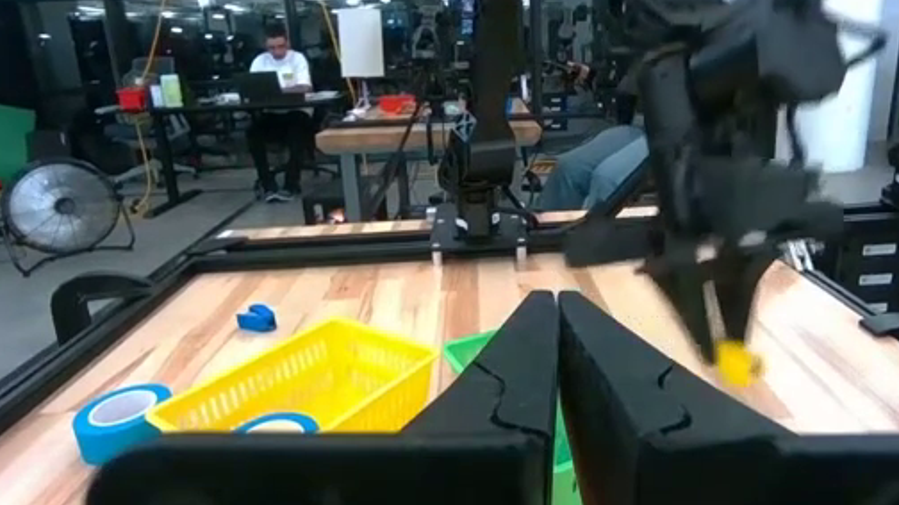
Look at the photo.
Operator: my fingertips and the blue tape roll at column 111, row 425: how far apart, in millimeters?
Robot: 415
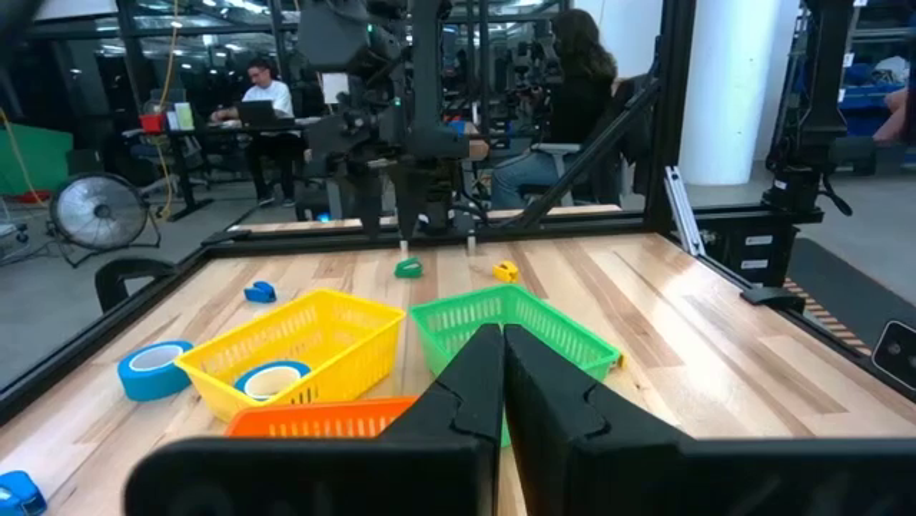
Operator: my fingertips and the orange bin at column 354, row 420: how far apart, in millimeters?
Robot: 214
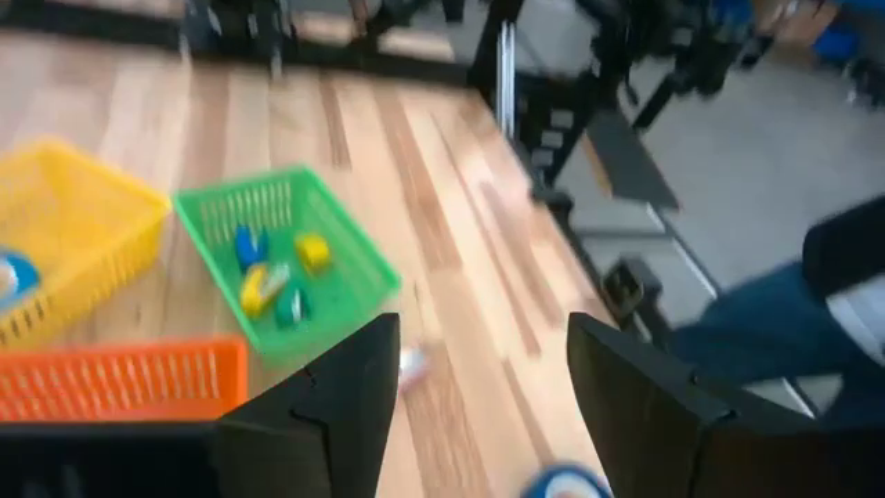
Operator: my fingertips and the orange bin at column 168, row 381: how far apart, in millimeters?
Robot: 248
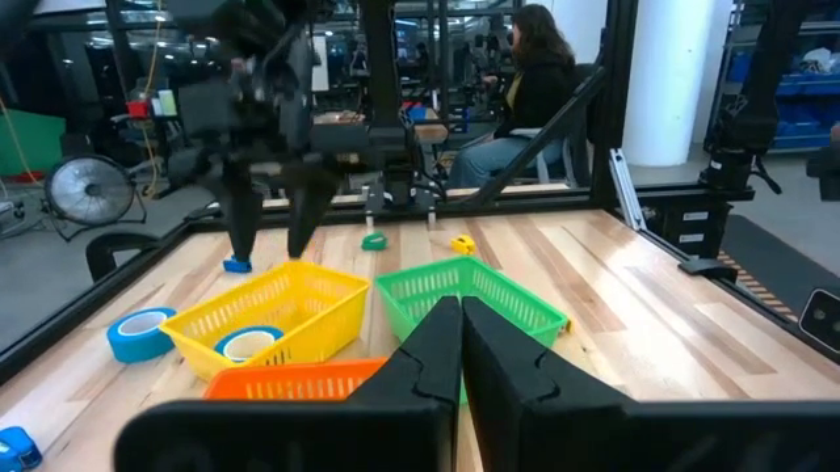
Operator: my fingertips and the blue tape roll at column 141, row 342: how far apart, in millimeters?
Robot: 401
